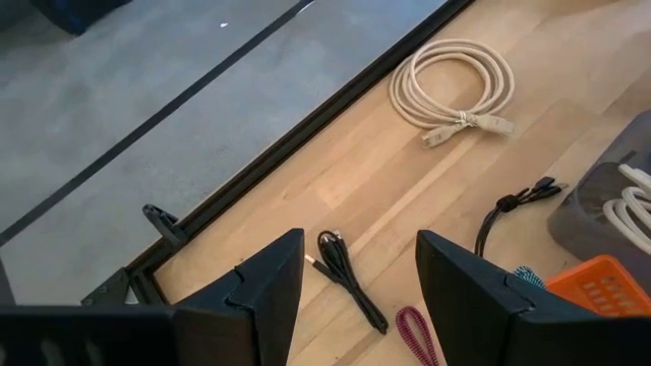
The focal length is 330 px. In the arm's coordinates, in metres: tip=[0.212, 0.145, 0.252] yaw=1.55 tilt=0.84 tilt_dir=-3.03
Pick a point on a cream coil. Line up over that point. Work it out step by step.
Cream coil: at (459, 90)
Going straight down, the gripper lands at: (376, 319)
Error right in the image ≈ 0.130 m
Error up in the image ≈ 0.285 m
Image right, in the arm's axes = (cos(yaw), sin(yaw)) = (cos(1.55), sin(1.55)) = (0.021, 1.000)
Image up, in the arm's axes = (-sin(yaw), cos(yaw)) = (-1.000, 0.021)
Move = error right · image right + error up · image up = 0.130 · (0.021, 1.000) + 0.285 · (-1.000, 0.021) = (-0.282, 0.136) m
Goal = tip + move = (0.212, 0.145) + (-0.282, 0.136) = (-0.070, 0.281) m
Distance to move = √((-0.282)² + 0.136²) = 0.313 m
Lined up to begin with (within 0.02 m)? 0.313 ≥ 0.02, so no
